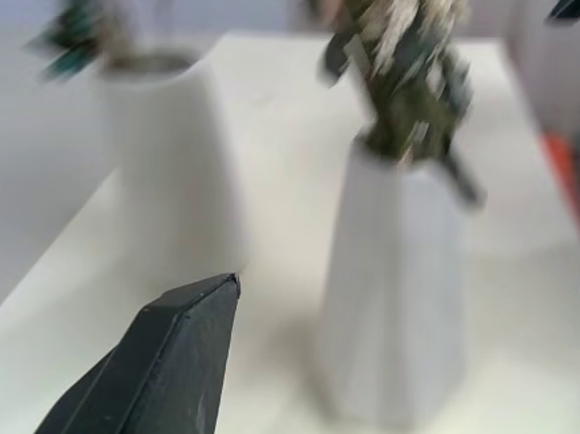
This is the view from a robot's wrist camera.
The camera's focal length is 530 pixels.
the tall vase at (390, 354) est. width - 6.3 centimetres
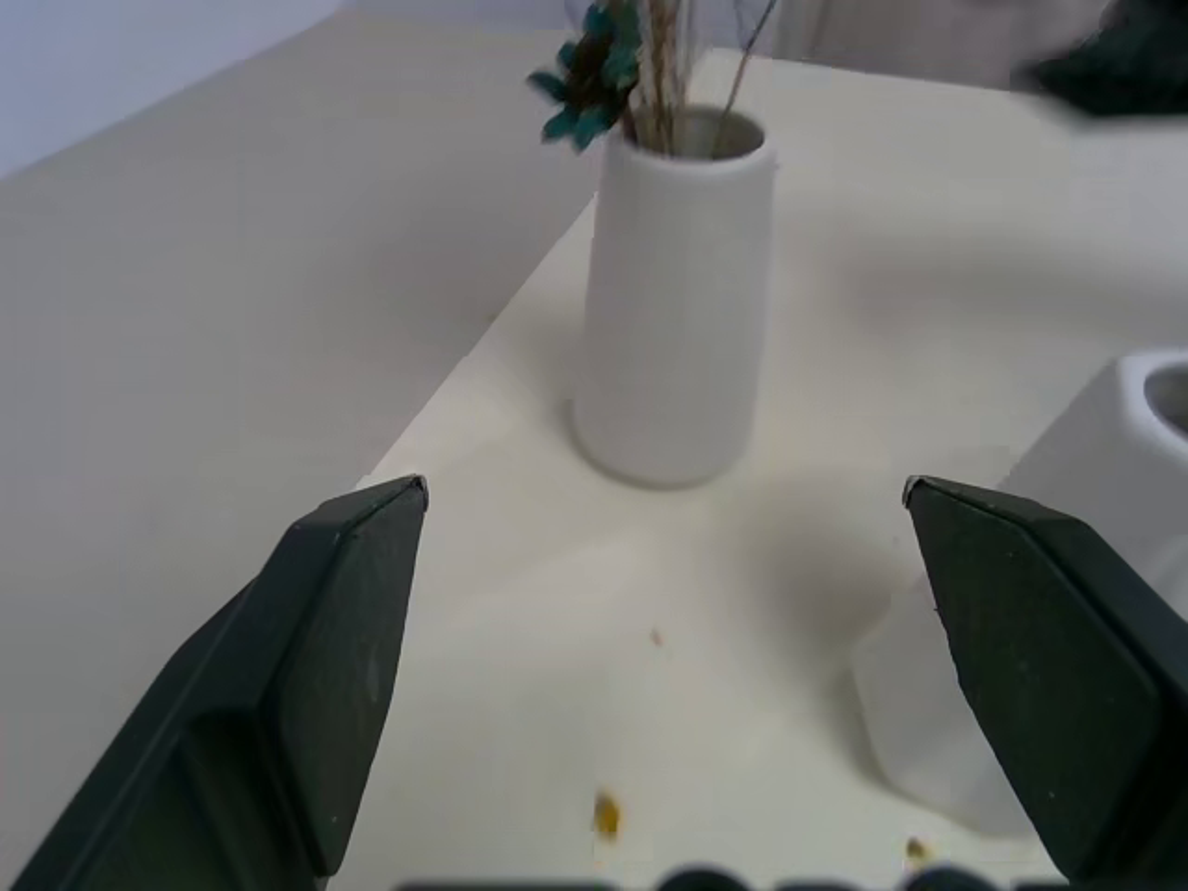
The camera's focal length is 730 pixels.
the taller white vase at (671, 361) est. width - 6.9 centimetres
